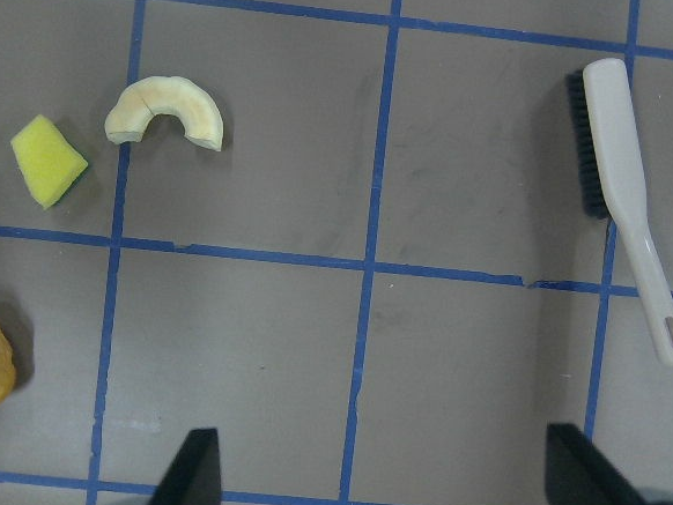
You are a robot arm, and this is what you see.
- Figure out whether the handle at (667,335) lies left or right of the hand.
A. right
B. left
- A.
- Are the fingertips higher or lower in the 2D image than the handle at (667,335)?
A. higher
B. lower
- B.
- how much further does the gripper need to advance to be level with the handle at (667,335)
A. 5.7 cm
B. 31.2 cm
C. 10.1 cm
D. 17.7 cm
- B.
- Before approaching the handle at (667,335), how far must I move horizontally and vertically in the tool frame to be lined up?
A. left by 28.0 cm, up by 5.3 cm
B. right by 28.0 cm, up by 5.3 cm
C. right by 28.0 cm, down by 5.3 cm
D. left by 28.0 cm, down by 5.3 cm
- C.
